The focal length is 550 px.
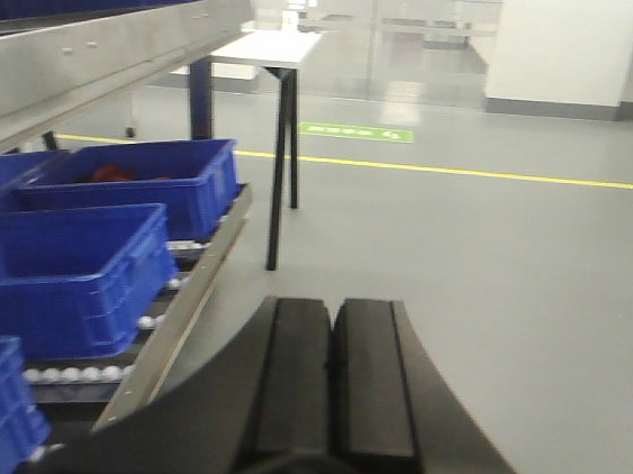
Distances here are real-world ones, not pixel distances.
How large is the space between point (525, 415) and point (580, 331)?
18.46 inches

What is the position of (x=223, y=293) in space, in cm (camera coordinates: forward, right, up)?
(188.1, -31.4, -19.1)

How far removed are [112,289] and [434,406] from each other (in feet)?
3.253

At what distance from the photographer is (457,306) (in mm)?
1867

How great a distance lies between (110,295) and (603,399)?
1275mm

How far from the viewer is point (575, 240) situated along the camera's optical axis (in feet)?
7.647

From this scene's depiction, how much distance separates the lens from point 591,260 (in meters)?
2.190

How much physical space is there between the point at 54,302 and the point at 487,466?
992mm

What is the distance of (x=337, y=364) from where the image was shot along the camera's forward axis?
0.105 m

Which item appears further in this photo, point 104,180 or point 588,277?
point 588,277

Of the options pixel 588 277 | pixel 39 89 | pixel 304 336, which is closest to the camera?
pixel 304 336

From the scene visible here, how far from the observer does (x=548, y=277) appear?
2.050 m

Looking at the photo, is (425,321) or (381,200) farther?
(381,200)

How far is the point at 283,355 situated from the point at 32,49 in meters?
0.563

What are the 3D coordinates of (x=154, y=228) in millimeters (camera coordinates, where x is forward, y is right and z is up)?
(1170, -339, 18)

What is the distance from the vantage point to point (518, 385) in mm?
1534

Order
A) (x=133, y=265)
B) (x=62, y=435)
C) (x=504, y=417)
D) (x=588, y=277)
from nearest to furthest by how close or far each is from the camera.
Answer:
(x=62, y=435) → (x=133, y=265) → (x=504, y=417) → (x=588, y=277)

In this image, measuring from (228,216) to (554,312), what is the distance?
1121 mm

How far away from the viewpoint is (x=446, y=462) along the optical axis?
78mm

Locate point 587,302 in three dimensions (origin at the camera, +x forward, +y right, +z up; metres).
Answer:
(1.916, 0.927, -0.224)

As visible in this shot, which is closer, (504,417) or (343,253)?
(504,417)

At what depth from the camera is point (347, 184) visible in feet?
9.252

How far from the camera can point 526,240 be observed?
2315mm
